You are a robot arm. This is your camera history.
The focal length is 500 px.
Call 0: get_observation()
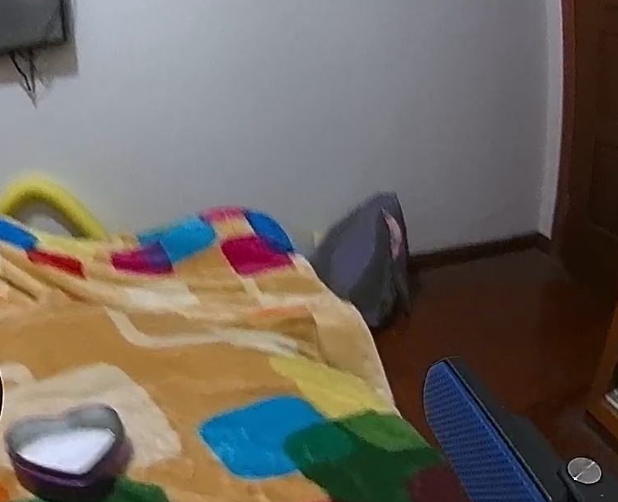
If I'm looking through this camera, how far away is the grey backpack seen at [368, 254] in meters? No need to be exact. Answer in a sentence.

I'd say 1.6 m.

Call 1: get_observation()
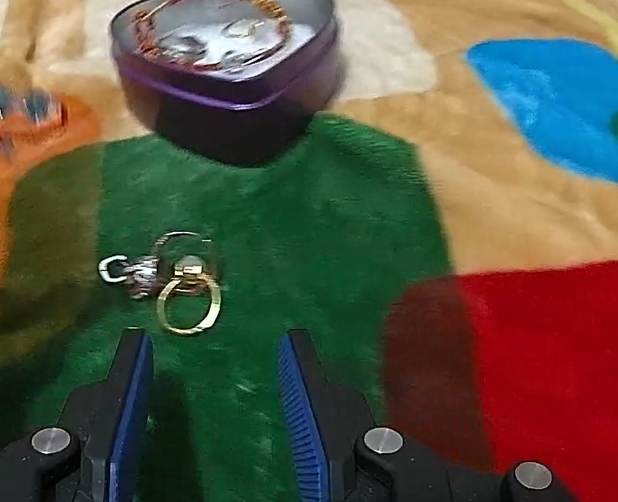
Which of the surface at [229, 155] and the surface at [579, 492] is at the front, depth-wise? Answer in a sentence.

I'd say the surface at [579, 492].

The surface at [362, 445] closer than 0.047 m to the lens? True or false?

false

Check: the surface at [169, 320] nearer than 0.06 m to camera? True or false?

false

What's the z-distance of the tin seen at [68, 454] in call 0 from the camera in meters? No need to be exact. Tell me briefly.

Somewhere near 0.3 m.

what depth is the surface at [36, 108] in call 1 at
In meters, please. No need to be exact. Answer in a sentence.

It's 0.2 m away.

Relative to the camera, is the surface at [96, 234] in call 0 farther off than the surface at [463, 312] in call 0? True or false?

false

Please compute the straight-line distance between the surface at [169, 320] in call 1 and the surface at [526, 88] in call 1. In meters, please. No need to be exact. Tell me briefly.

0.2 m or so.

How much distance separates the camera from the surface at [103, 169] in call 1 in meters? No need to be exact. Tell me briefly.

Somewhere near 0.2 m.

